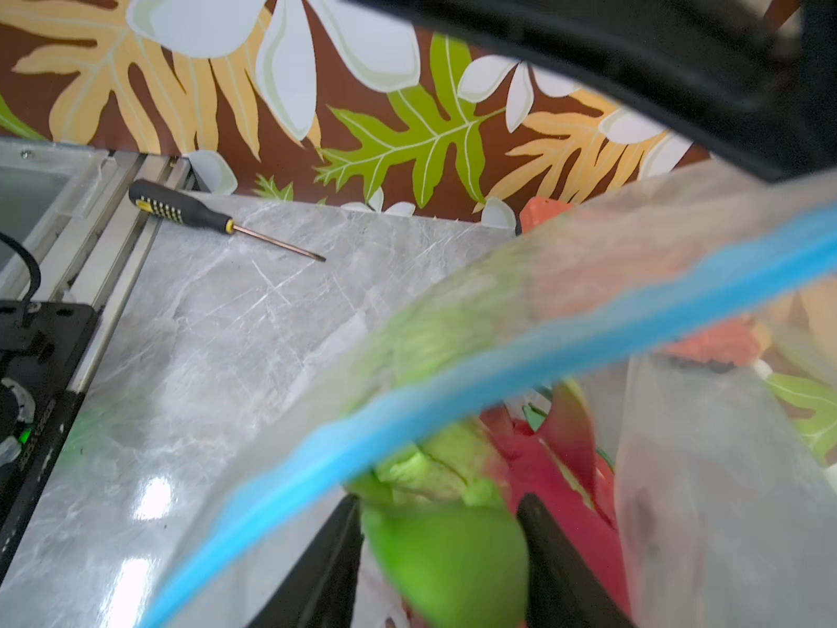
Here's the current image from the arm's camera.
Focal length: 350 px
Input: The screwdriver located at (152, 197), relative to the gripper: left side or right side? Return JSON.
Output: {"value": "left"}
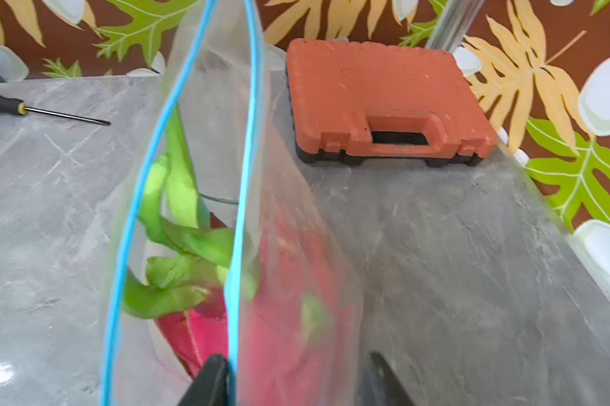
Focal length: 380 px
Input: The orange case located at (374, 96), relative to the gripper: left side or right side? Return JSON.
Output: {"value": "right"}
